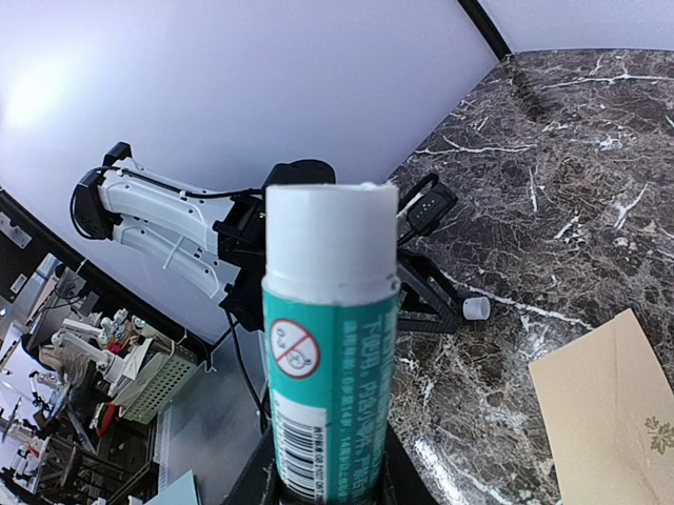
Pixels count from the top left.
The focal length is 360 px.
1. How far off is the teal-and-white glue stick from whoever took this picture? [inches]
roughly 2.0 in
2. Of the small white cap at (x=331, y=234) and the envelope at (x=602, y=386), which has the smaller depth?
the small white cap
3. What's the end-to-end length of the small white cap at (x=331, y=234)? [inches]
roughly 0.8 in
